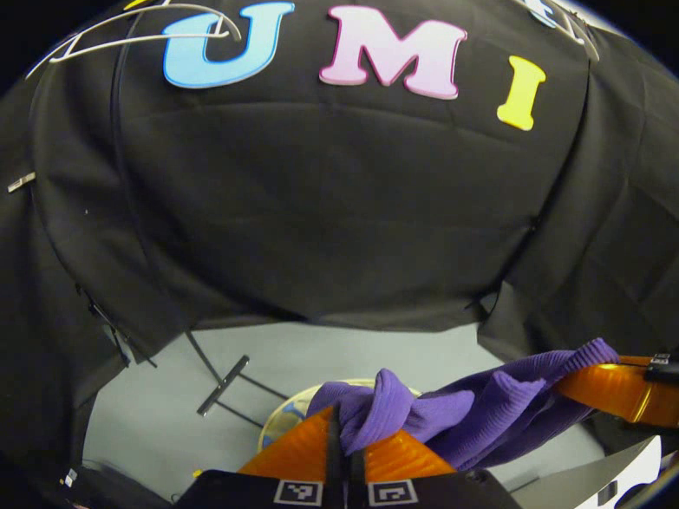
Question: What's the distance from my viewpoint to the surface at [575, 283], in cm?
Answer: The surface at [575, 283] sits about 70.5 centimetres away.

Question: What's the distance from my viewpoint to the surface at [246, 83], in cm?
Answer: 49.2 centimetres.

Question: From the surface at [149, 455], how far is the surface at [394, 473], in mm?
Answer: About 1022 millimetres apart.

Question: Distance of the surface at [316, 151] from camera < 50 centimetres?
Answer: no

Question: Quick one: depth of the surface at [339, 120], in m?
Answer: It's roughly 0.549 metres from the lens.

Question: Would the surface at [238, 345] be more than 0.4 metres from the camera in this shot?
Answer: yes

